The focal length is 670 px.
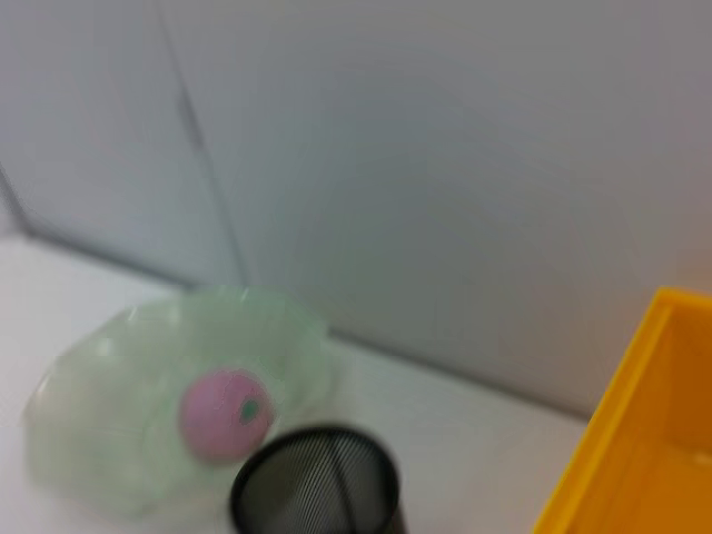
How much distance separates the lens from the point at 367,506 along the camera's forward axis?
37.1 centimetres

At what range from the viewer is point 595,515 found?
12.22 inches

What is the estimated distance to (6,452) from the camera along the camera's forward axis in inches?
20.77

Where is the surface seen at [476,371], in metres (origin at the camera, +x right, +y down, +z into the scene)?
(0.084, 0.076, 0.499)

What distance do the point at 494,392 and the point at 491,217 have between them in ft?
0.52

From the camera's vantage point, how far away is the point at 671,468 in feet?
1.37

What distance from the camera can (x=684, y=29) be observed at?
291 mm

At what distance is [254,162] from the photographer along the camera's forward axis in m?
0.49

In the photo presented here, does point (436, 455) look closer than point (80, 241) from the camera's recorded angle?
Yes

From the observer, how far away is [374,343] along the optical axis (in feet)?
1.80

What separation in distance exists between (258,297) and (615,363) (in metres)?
0.28

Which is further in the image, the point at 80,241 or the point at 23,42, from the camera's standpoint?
the point at 80,241

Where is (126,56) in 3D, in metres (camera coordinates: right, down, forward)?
(-0.177, -0.159, 0.508)

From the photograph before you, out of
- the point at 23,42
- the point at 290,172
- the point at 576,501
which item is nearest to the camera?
the point at 576,501

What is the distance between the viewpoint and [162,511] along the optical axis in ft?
1.48

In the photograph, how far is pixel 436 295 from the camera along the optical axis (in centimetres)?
47.1

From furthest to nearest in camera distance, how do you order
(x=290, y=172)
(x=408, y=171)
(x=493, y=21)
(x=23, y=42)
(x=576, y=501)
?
(x=23, y=42) → (x=290, y=172) → (x=408, y=171) → (x=493, y=21) → (x=576, y=501)

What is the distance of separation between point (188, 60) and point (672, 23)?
0.31 meters

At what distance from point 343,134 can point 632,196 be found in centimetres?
17.7

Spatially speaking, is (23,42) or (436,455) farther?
(23,42)

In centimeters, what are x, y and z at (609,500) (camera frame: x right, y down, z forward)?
(11.8, 11.2, 32.8)

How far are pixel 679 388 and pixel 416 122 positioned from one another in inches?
8.66

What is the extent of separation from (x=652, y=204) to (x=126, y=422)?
400 millimetres
